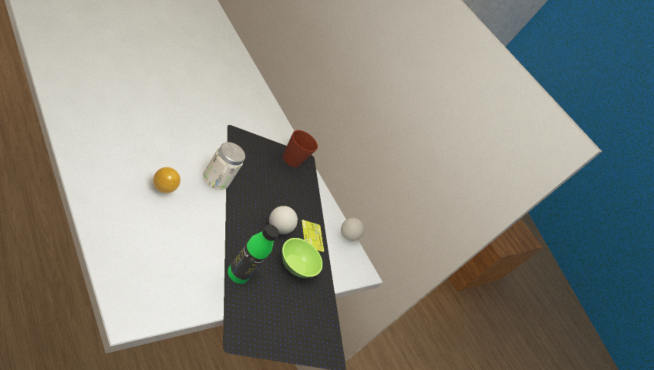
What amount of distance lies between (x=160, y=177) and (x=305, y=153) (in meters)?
0.429

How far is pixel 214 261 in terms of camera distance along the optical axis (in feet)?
3.561

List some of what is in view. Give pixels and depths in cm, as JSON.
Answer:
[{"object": "bottle", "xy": [253, 254], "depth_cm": 102.4}, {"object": "card", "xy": [313, 234], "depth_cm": 130.5}, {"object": "ball", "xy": [284, 219], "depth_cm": 119.8}]

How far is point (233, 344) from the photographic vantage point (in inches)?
38.62

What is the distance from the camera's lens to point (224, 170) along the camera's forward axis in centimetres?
118.0

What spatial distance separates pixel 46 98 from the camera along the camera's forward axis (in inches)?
44.54

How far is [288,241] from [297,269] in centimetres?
6.7

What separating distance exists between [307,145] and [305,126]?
1.910 feet

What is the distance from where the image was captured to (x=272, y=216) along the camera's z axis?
47.58 inches

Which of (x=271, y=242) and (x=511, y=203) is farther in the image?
(x=511, y=203)

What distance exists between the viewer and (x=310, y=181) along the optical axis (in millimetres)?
1445

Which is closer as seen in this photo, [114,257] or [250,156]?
[114,257]

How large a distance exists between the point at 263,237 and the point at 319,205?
404mm

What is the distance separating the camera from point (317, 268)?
119.8cm

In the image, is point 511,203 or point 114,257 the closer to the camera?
point 114,257

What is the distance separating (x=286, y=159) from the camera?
143.5 centimetres

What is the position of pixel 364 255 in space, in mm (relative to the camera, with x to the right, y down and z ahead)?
(97, 184, 1361)

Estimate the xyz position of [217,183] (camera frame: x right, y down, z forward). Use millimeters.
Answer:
(-251, -4, 1205)
